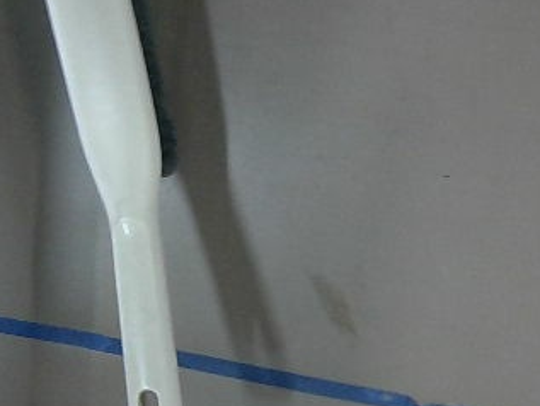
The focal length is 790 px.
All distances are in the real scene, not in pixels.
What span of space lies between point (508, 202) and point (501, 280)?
41 mm

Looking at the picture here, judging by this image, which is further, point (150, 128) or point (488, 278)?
point (488, 278)

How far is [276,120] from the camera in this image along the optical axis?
1.331 feet

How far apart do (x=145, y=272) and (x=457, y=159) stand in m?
0.162

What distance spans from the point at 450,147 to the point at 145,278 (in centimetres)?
16.2

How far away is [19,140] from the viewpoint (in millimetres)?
434

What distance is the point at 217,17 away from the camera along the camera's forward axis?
40.2 centimetres

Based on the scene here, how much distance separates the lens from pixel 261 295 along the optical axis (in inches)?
16.72

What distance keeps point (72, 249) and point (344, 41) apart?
0.608 feet

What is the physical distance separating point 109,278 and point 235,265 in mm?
71

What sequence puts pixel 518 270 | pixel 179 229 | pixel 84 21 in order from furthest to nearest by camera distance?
1. pixel 179 229
2. pixel 518 270
3. pixel 84 21

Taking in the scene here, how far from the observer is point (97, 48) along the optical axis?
367mm

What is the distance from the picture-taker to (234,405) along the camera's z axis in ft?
1.441

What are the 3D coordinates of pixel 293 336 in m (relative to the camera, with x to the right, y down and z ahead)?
(0.013, 0.072, 0.426)

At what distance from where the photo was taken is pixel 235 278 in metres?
0.425

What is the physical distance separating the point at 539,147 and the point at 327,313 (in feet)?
0.452

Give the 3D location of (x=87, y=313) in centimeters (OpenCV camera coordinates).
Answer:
(-10.1, 6.1, 44.5)

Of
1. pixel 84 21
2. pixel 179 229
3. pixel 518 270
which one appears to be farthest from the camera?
pixel 179 229

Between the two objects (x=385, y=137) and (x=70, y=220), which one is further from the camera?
(x=70, y=220)

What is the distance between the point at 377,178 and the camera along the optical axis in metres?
0.402

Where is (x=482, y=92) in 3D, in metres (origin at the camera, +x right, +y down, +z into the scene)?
(0.105, -0.054, 0.385)

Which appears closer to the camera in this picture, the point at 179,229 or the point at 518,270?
the point at 518,270

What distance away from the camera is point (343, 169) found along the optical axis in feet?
1.326
